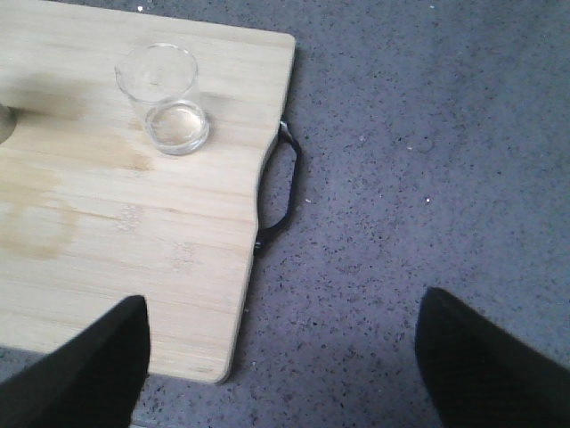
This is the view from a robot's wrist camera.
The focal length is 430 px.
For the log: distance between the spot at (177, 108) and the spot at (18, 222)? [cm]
12.8 cm

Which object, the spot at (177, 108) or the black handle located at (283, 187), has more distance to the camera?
The black handle located at (283, 187), it's more distant.

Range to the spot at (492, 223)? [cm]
Depth: 31.4 cm.

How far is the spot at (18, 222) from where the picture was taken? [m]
Approximately 0.285 m.

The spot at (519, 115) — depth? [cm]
Depth: 35.8 cm.

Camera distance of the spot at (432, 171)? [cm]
The spot at (432, 171) sits about 33.3 cm away.

